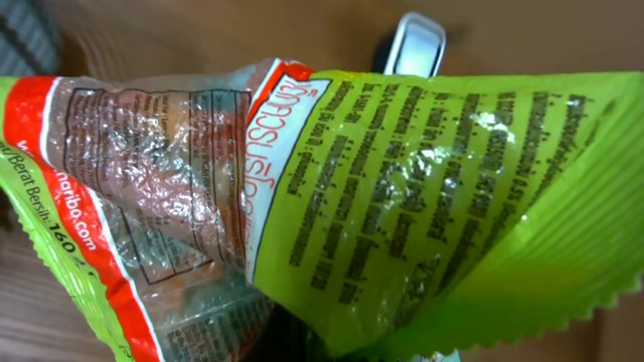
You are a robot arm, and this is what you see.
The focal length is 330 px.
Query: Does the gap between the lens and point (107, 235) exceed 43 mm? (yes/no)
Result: Yes
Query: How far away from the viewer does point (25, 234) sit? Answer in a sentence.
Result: Point (25, 234) has a depth from the camera of 338 mm.
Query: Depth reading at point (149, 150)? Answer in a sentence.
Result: By my estimate, point (149, 150) is 86 mm from the camera.
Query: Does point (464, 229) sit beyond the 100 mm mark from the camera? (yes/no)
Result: No
